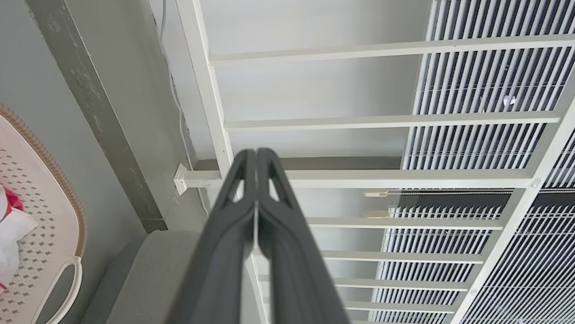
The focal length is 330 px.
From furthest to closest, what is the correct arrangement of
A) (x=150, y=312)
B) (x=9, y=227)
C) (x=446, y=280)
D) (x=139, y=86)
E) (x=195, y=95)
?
(x=446, y=280), (x=195, y=95), (x=139, y=86), (x=150, y=312), (x=9, y=227)

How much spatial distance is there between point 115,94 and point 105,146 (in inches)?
5.30

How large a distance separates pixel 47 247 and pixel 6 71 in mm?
292

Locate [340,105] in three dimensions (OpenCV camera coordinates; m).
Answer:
(0.172, -0.185, 1.108)

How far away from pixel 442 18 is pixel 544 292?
1267mm

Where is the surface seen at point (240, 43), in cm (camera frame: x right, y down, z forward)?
(-14.0, -35.7, 96.9)

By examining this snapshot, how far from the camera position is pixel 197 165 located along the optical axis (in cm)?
116.7

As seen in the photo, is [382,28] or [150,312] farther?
[382,28]

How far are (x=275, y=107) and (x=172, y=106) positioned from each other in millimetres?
342

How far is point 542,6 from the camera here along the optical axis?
685 millimetres

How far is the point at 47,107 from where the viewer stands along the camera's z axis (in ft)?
1.841

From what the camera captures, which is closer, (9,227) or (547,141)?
(9,227)

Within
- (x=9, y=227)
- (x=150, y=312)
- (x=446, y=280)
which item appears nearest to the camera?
(x=9, y=227)

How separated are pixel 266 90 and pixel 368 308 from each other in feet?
3.199

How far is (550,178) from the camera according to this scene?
1081 mm

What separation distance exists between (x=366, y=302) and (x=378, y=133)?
71.8 cm

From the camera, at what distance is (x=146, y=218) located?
901 mm

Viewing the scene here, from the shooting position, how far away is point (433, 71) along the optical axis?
2.576 ft

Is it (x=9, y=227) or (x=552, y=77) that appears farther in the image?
(x=552, y=77)

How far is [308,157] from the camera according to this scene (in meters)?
1.260

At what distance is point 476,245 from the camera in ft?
4.006

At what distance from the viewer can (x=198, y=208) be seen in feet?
3.992

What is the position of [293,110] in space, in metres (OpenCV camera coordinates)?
(0.019, -0.175, 1.129)
